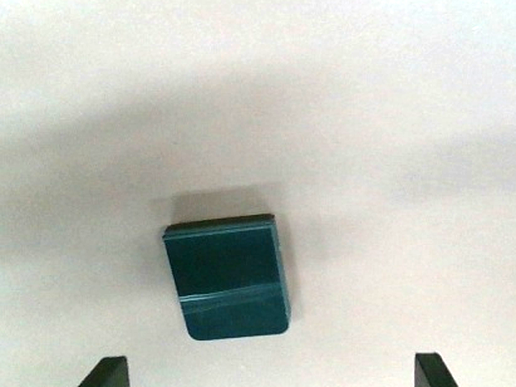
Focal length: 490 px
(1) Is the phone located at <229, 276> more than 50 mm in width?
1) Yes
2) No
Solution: 1) Yes
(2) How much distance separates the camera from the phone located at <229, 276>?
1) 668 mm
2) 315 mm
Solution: 2) 315 mm
